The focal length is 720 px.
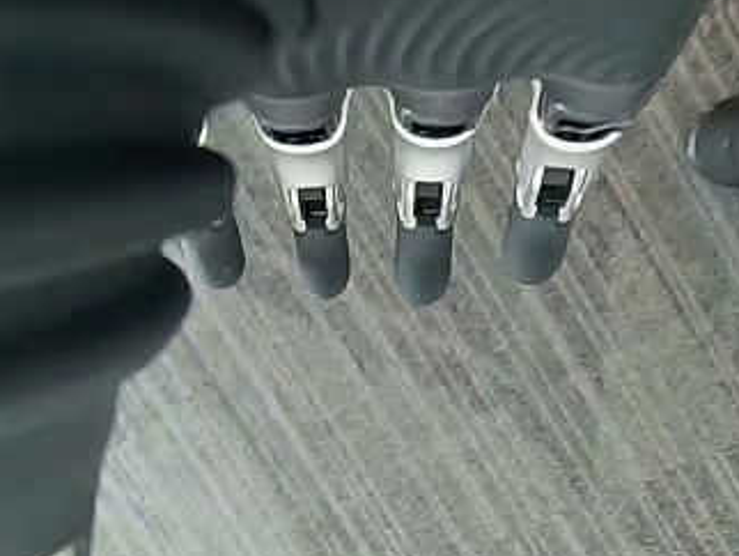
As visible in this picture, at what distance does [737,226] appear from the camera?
609 millimetres

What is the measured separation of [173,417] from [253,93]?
0.737 meters

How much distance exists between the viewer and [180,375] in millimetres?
760

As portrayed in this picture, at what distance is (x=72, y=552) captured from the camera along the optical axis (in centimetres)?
6.6

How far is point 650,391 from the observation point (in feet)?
2.109

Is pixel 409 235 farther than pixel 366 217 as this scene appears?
No

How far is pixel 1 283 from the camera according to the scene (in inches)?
2.01

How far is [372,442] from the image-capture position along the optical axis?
0.715 m

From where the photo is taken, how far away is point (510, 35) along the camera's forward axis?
0.089 m

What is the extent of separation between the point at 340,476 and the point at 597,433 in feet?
0.845

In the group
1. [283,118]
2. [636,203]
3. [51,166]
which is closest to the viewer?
[51,166]

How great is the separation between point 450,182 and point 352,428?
1.916 ft

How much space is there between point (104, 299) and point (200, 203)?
14 millimetres

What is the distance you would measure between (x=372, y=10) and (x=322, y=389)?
657 mm

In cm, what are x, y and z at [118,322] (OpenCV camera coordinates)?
(-2.1, 0.4, 6.1)

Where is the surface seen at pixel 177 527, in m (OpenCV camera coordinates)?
(-0.221, 0.288, 0.801)

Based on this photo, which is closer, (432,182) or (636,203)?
(432,182)

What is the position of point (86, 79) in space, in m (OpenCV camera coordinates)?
(-0.020, -0.014, 0.054)

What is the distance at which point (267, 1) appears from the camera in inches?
2.58

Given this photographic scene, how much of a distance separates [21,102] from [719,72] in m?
0.633

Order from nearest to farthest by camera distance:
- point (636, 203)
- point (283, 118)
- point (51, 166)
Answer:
point (51, 166)
point (283, 118)
point (636, 203)

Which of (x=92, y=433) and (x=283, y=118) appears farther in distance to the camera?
(x=283, y=118)

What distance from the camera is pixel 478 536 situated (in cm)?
70.5
